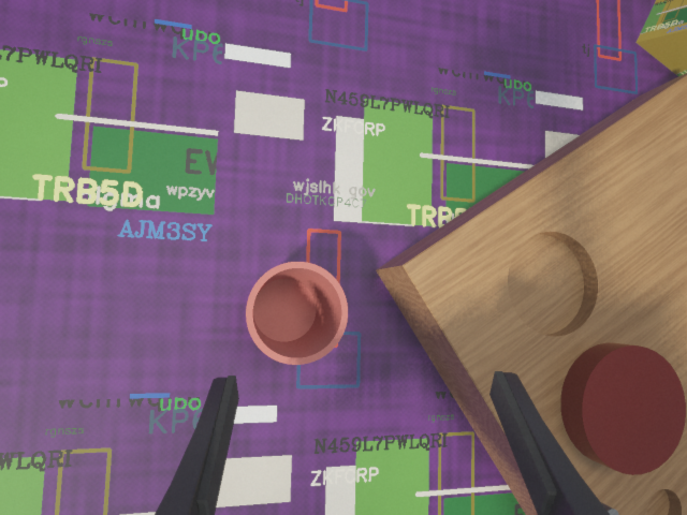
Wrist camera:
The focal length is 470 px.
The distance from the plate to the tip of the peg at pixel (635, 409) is 1.3 centimeters.
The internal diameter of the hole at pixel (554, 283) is 4.6 centimeters.
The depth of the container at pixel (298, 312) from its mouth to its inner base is 3.8 centimeters.
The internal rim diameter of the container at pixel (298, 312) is 3.2 centimeters.
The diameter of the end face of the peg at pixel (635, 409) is 5.3 centimeters.
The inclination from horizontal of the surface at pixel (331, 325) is 87°.
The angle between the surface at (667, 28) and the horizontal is 67°.
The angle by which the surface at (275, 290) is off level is 0°.
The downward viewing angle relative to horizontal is 75°.
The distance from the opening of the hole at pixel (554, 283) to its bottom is 0.9 centimeters.
